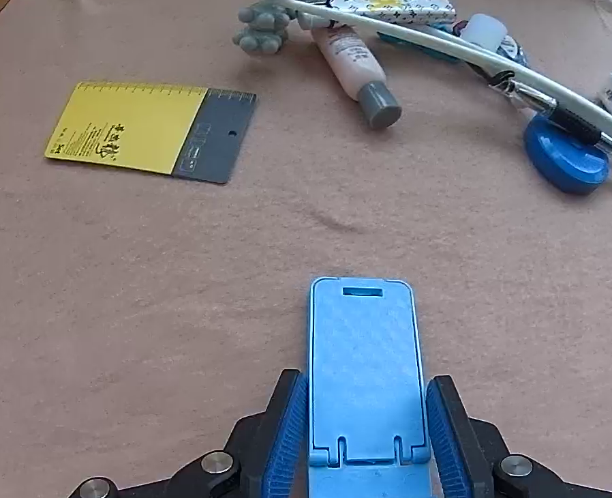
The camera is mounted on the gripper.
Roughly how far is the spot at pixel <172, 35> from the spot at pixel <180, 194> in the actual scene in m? 0.111 metres
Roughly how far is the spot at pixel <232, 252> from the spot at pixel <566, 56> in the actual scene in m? 0.266 metres
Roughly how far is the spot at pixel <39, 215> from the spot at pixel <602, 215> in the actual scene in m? 0.273 metres
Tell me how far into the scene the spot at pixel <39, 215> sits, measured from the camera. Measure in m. 0.159 metres
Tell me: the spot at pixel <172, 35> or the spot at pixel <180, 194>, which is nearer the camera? the spot at pixel <180, 194>
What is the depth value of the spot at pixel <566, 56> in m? 0.234 metres
